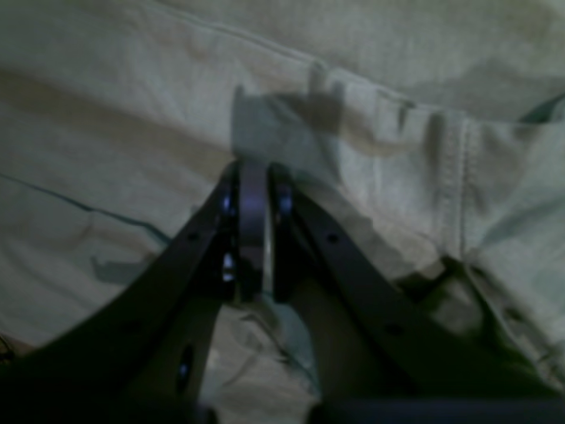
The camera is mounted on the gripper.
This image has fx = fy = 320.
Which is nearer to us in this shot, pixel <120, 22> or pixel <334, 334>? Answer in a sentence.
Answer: Pretty sure it's pixel <334, 334>.
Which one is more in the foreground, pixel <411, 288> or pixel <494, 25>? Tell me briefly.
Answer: Pixel <494, 25>, it seems.
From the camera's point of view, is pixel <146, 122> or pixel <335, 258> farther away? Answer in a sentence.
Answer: That would be pixel <146, 122>.
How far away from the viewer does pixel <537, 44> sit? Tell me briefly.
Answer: 9.1 cm or so.
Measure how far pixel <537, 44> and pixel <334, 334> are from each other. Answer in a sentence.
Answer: It's about 9.4 cm.
